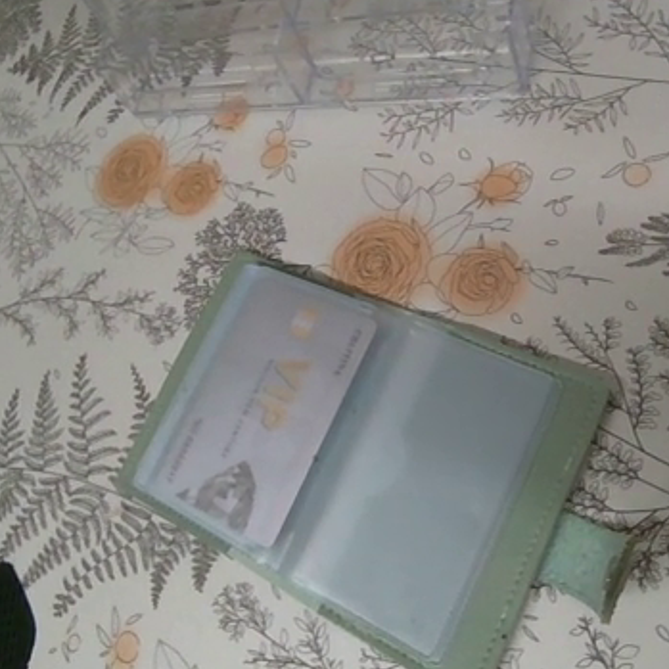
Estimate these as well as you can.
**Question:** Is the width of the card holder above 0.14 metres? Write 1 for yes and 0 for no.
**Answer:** 0

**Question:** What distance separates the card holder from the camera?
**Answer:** Approximately 0.237 metres.

